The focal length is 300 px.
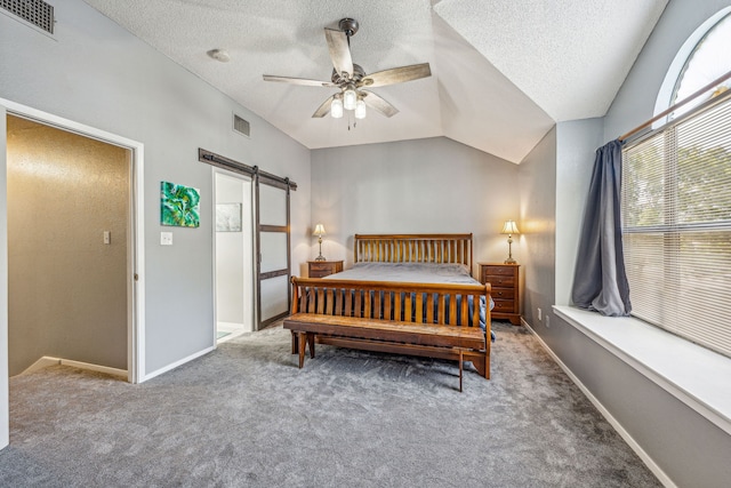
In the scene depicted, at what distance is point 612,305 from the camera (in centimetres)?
247

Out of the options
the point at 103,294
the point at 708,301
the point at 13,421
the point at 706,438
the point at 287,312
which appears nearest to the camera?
the point at 706,438

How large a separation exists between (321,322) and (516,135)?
324 cm

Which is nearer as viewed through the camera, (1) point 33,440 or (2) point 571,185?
(1) point 33,440

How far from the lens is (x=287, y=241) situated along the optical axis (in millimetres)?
4977

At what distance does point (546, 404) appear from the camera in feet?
7.44

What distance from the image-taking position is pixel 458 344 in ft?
7.86

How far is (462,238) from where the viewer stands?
16.5 ft

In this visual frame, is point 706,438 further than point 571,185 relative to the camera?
No

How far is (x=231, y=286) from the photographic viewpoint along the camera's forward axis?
446cm

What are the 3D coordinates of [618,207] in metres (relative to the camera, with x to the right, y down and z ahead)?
(2.12, -0.31, 2.50)

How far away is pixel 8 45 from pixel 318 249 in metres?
4.36

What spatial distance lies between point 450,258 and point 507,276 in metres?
0.95

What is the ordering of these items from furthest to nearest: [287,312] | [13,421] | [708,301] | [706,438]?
[287,312]
[13,421]
[708,301]
[706,438]

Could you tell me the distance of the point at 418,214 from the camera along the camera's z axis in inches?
209

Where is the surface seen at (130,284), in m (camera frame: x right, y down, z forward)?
(-2.08, 0.35, 2.65)

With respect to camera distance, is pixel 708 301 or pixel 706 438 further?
pixel 708 301

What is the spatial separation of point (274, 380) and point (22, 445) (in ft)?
5.07

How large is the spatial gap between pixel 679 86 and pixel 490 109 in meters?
1.61

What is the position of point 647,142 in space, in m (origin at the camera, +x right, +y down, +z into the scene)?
(2.11, -0.76, 2.24)

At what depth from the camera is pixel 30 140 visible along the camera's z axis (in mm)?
3002

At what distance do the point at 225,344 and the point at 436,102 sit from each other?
403 centimetres

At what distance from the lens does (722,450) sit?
4.01 ft
